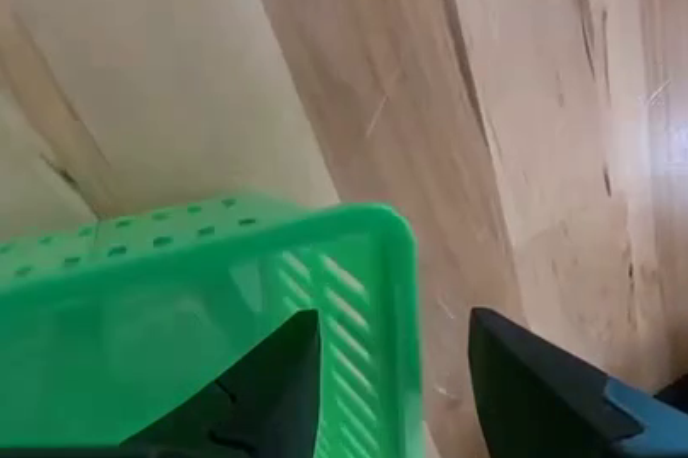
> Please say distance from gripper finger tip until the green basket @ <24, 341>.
0.084 m
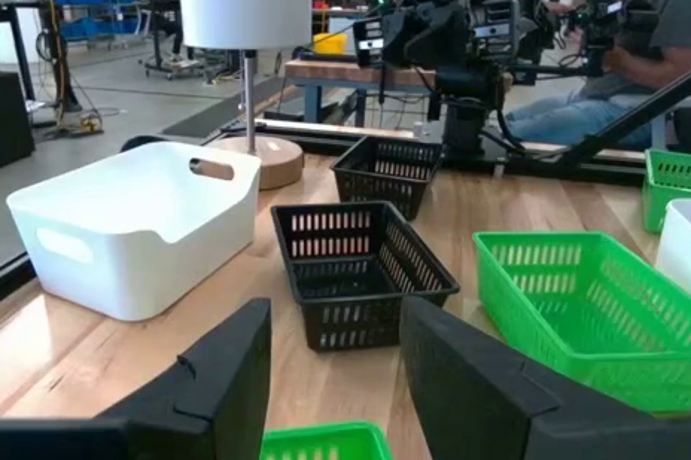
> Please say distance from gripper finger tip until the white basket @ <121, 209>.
0.388 m
